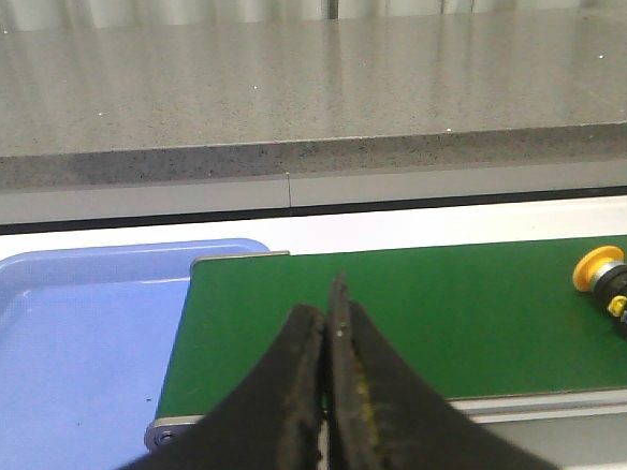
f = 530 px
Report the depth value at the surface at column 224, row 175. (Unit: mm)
About 571 mm
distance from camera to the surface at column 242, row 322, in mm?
About 367 mm
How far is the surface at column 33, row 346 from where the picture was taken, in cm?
About 45 cm
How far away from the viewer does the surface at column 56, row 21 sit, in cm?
About 101 cm
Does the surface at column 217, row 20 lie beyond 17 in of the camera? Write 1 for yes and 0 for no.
1
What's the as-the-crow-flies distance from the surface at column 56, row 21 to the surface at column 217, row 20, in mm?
About 303 mm
